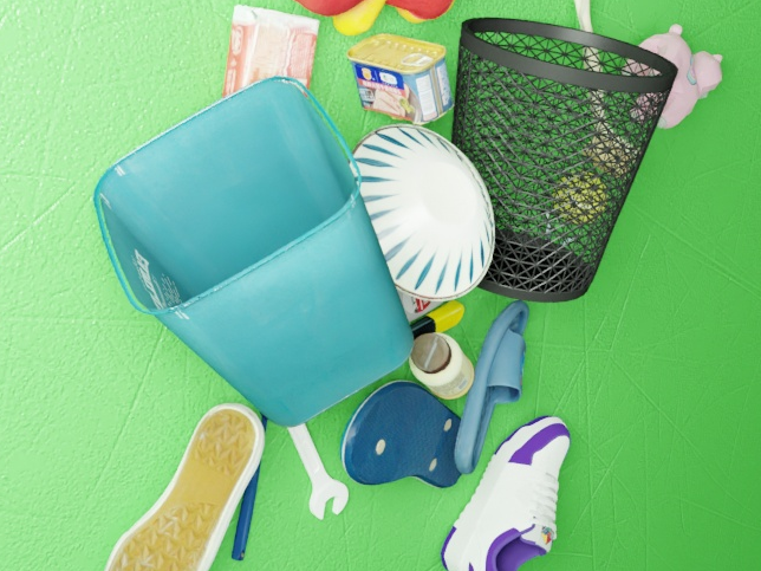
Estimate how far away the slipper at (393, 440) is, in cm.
120.9
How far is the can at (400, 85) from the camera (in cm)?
101.0
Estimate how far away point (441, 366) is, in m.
1.133
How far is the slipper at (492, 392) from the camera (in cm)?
127.1
